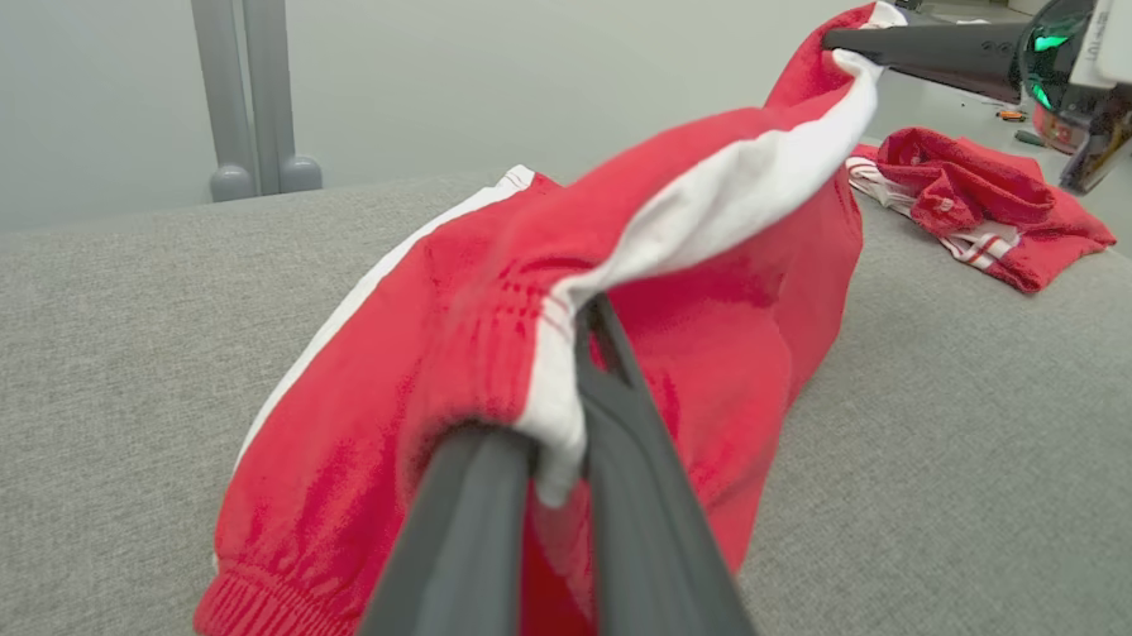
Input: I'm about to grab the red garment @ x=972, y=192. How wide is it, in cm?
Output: 7.2 cm
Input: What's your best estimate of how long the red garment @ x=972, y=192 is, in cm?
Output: 15.4 cm
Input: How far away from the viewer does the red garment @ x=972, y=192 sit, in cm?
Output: 41.2 cm
